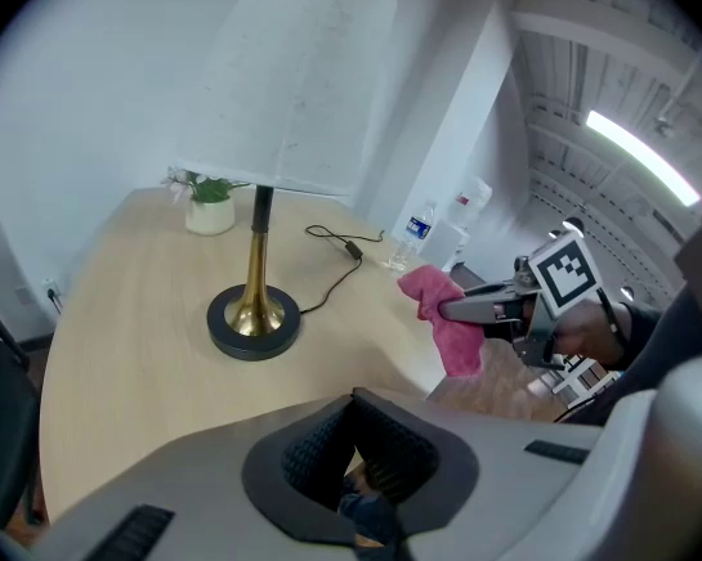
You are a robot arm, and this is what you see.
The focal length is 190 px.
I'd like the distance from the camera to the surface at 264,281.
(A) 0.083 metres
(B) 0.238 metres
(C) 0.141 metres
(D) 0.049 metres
(B)
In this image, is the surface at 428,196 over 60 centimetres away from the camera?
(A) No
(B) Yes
(B)
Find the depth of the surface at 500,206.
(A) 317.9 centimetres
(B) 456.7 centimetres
(A)
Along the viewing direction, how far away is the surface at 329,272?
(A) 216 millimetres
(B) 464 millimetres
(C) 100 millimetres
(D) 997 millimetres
(B)
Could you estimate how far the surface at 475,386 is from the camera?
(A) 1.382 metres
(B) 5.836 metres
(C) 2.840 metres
(A)
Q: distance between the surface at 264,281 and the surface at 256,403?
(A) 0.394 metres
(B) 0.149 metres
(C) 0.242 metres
(B)
